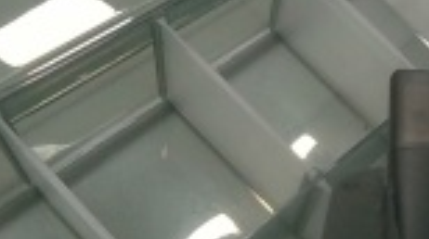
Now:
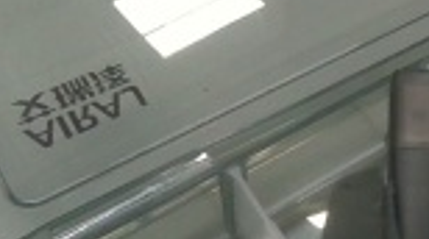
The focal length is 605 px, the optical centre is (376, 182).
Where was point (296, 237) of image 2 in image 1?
[89, 181]
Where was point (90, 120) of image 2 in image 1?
out of view
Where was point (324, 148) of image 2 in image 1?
[107, 106]
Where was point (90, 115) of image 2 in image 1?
out of view
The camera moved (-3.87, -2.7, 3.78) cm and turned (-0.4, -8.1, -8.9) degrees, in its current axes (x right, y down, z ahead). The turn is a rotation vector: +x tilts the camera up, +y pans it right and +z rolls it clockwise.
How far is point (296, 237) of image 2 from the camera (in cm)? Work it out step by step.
Same point in image 1: (89, 181)
Lens distortion: small
Corrected for the turn = (89, 181) rotated by (0.4, 8.1, 8.9) degrees = (191, 141)
Parallax in x = 191 - 296 = -105 px
Pixels from centre = 191 - 376 = -185 px
Depth = (focal length · move right - pixels from centre · move ahead) / parallax = (605 · (-3.87) - (-185) · 3.78) / (-105) = (-2341.35 - (-699.3)) / (-105) = -1642.05 / (-105) = 15.6 cm
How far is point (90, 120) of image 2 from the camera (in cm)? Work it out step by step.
Same point in image 1: out of view, so can't triangulate
Estimated depth ≈ 13.7 cm
